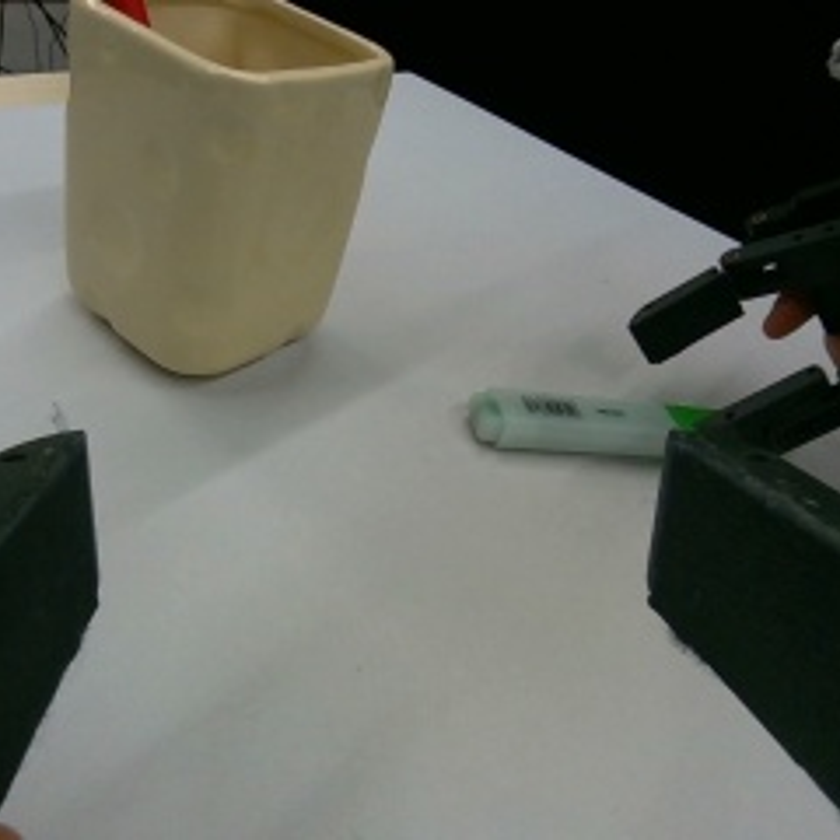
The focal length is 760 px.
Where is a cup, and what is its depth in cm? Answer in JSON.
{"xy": [225, 96], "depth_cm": 20.4}
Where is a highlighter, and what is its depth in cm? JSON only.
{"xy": [533, 421], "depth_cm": 28.7}
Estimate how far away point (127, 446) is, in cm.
24.8
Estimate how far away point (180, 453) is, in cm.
25.1
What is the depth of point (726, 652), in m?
0.086
